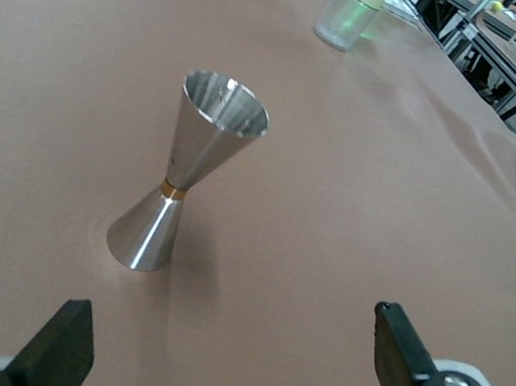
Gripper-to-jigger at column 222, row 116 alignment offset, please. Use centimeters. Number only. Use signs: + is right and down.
(-1.3, -6.1)
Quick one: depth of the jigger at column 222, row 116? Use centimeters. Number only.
25.2
